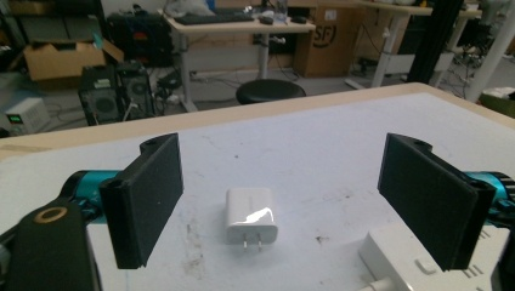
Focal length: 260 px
camera-to-charger at pixel (250, 227) distance	231 mm
width of the charger at pixel (250, 227) in scene	44 mm
3D distance between the cardboard box at pixel (324, 53) and the power strip at pixel (396, 257)	2593 mm
the cardboard box at pixel (324, 53) z-depth	2550 mm
camera range to the power strip at pixel (396, 257)	210 mm
